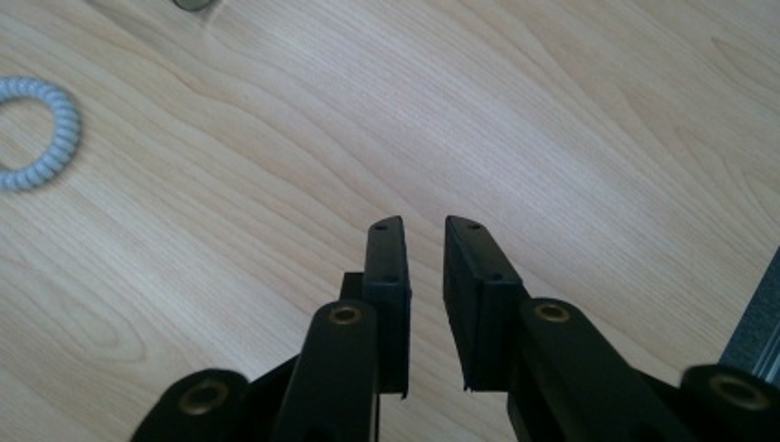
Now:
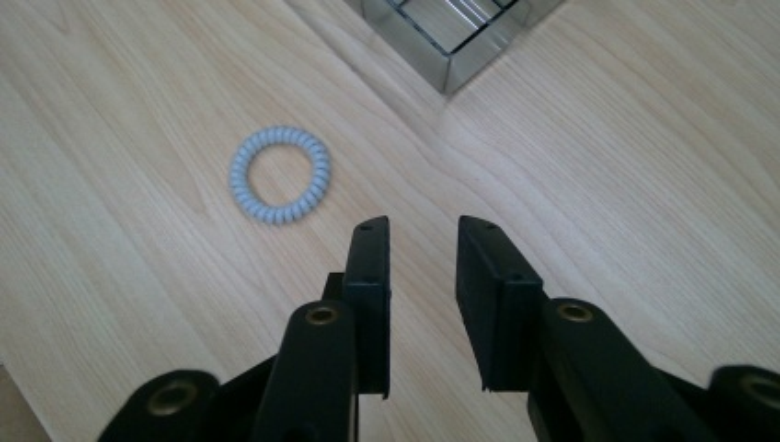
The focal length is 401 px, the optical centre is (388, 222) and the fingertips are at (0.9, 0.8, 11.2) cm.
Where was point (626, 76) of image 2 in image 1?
out of view
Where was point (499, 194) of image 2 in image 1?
[271, 107]
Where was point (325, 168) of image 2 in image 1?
[69, 116]
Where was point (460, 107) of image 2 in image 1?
[218, 24]
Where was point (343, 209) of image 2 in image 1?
[104, 158]
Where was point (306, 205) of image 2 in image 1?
[53, 161]
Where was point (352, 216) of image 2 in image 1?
[116, 164]
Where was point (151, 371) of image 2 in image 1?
out of view
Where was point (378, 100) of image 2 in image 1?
[123, 32]
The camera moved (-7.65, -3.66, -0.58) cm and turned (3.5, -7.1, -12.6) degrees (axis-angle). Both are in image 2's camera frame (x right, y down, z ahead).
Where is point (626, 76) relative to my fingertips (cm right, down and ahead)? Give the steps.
Match in image 1: out of view, so can't triangulate
Depth ≈ 21.8 cm
Right of the camera ≈ 13.1 cm
Down from the camera ≈ -8.0 cm
From the fingertips = (right, down, depth) − fingertips = (13.1, -8.0, 21.8) − (0.9, 0.8, 11.2) = (12.2, -8.8, 10.6) cm
Between the fingers? no
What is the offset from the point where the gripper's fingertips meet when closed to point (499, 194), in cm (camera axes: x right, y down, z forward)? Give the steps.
Match in image 1: (271, 107)
Lens distortion: small
Without the rotation = (271, 107) rotated by (-3.5, 7.1, 12.6) degrees = (348, 119)
Shift in x = 348 − 499 = -151 px
Pixels from centre = 348 − 388 = -40 px
Depth = (focal length × move right − pixels from centre × move ahead) ÷ shift = (401 × (-7.65) − (-40) × (-0.58)) ÷ (-151) = (-3067.65 − 23.2) ÷ (-151) = -3090.85 ÷ (-151) = 20.5 cm
Right of the camera = (x − centre x) × depth ÷ focal length = (499 − 388) × 20.5 ÷ 401 = 5.7 cm
Down from the camera = (y − centre y) × depth ÷ focal length = (194 − 222) × 20.5 ÷ 401 = -1.4 cm
From the fingertips = (right, down, depth) − fingertips = (5.7, -1.4, 20.5) − (0.9, 0.8, 11.2) = (4.8, -2.2, 9.3) cm
Between the fingers? no
